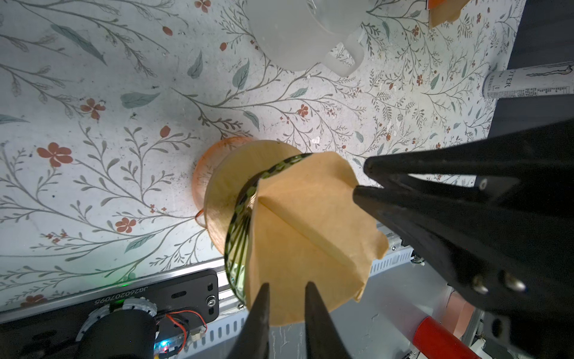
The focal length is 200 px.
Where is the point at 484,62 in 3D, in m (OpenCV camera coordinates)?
(0.457, -0.253, 0.464)

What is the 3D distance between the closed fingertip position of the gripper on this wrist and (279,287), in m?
0.028

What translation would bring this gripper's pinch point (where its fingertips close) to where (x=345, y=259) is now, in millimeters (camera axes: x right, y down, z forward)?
(42, 1, 47)

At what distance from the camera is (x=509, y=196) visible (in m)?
0.088

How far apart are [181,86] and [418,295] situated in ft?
2.470

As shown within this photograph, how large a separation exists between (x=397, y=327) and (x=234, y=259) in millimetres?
690

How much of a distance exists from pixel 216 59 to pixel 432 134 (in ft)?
1.460

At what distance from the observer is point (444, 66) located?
1.303 feet

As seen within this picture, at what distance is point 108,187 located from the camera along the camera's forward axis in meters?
0.190

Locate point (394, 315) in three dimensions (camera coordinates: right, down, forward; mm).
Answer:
(295, 347, 549)

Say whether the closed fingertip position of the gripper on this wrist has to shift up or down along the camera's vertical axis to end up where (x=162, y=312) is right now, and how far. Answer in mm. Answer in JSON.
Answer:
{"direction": "down", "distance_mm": 93}

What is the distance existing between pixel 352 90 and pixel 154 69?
25.1 centimetres

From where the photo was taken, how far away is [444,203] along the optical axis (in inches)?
3.15

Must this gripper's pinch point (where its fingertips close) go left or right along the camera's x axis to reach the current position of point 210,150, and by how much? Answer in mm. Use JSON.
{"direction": "left", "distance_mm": 82}

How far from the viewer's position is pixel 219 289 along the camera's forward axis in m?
0.270

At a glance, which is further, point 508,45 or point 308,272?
point 508,45

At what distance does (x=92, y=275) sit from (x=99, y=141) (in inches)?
4.92

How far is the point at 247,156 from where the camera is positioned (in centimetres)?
14.5

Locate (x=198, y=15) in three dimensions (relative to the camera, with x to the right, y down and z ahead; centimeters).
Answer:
(-8.4, -14.7, 19.2)

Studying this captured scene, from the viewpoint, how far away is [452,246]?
10.1 cm

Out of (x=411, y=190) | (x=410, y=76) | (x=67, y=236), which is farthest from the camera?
(x=410, y=76)

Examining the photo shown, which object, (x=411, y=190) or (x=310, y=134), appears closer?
(x=411, y=190)

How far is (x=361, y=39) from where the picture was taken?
288 millimetres

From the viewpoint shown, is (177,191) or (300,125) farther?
(300,125)

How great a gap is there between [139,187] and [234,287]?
0.165 metres

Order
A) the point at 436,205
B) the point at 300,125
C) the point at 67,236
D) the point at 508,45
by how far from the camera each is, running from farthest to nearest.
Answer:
the point at 508,45, the point at 300,125, the point at 67,236, the point at 436,205

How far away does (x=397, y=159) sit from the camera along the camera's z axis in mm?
104
